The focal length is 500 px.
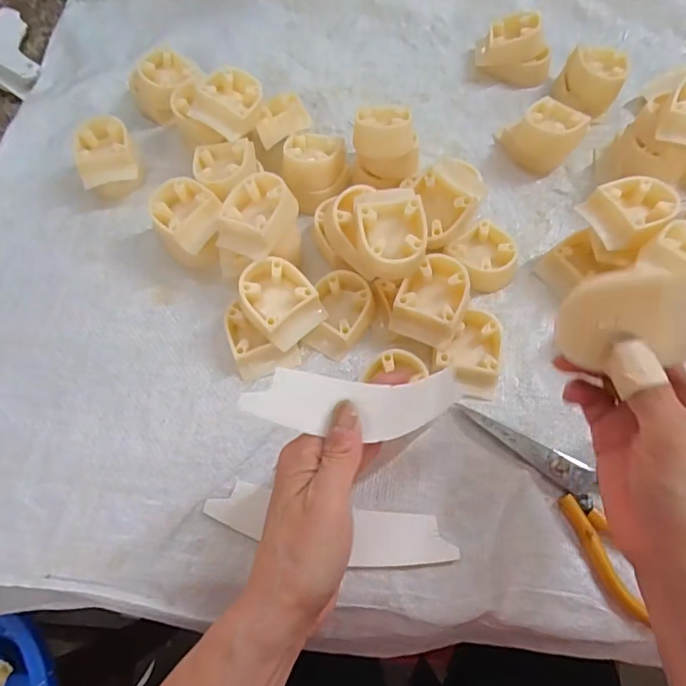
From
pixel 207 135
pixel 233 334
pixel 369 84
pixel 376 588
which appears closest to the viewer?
pixel 376 588

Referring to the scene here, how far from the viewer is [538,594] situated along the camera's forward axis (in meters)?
0.299

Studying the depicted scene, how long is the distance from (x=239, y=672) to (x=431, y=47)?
559mm

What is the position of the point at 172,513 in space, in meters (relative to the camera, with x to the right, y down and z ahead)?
(-0.110, 0.111, 0.321)

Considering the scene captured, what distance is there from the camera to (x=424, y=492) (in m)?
0.323

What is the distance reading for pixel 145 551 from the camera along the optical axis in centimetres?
31.3

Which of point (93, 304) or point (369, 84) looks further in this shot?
point (369, 84)

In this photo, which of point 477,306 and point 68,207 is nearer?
point 477,306

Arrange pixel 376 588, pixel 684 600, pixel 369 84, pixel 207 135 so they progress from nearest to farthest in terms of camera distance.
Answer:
1. pixel 684 600
2. pixel 376 588
3. pixel 207 135
4. pixel 369 84

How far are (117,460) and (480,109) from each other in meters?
0.441

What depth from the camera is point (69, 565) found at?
310 mm

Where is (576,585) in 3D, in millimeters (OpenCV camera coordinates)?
(142, 147, 301)

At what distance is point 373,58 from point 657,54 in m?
0.283

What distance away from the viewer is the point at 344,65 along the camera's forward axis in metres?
0.505

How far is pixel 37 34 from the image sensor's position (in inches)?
21.18

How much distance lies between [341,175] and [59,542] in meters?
0.344

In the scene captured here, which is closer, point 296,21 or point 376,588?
point 376,588

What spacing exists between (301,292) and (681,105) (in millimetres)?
312

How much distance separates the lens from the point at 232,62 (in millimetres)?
514

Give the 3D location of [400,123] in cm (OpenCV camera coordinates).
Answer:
(4.5, -17.2, 38.7)

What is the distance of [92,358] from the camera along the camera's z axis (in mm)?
371

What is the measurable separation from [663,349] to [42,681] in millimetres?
464

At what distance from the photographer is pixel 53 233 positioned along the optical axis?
0.421 m
